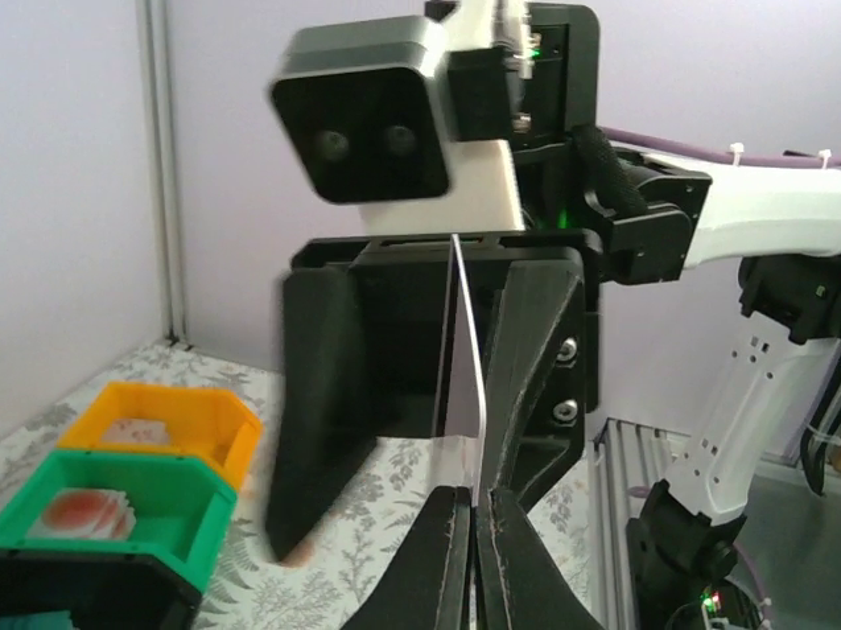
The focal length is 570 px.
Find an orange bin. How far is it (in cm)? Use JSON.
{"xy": [214, 425], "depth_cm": 70.0}
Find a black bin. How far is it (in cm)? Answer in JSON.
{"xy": [120, 593], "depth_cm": 48.5}
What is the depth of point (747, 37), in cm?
65.1
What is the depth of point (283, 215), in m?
0.846
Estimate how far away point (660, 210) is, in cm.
25.5
